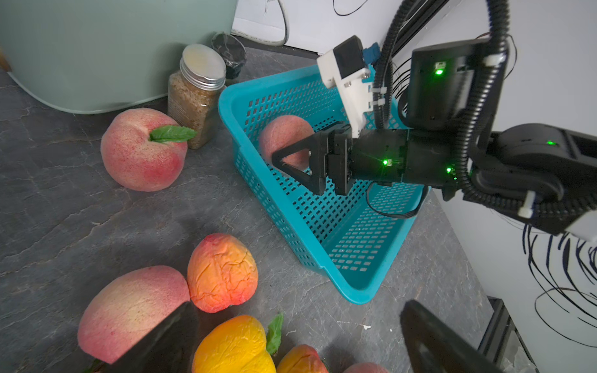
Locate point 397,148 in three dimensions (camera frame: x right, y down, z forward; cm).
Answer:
(10.3, -3.7, 22.4)

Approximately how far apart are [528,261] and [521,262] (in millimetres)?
13

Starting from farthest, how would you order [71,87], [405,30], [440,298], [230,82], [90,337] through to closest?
1. [405,30]
2. [440,298]
3. [230,82]
4. [71,87]
5. [90,337]

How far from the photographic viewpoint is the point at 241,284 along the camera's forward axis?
0.681ft

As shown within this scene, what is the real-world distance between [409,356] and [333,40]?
26.34 inches

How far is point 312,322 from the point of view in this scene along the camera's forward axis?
0.972 feet

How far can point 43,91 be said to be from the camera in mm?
202

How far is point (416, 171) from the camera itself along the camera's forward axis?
8.68 inches

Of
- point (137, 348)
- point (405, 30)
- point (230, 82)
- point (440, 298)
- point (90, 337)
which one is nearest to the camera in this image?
point (137, 348)

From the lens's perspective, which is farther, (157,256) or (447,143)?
(157,256)

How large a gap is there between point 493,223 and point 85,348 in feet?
2.541

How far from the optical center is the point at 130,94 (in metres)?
0.244

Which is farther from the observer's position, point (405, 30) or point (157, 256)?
point (405, 30)

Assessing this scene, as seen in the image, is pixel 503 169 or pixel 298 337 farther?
pixel 298 337

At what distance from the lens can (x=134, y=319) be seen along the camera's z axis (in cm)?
15.7

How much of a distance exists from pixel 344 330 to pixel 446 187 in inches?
9.24

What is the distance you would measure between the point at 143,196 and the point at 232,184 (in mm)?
104

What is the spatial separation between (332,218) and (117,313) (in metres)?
0.293

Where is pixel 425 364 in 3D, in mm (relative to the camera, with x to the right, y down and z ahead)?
(47, 61, 79)

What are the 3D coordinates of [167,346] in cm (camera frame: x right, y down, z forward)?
(-4.5, 5.1, 7.3)

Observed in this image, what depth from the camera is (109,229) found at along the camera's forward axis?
22.2cm

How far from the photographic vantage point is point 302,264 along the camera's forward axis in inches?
12.27

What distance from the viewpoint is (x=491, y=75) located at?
0.521 feet
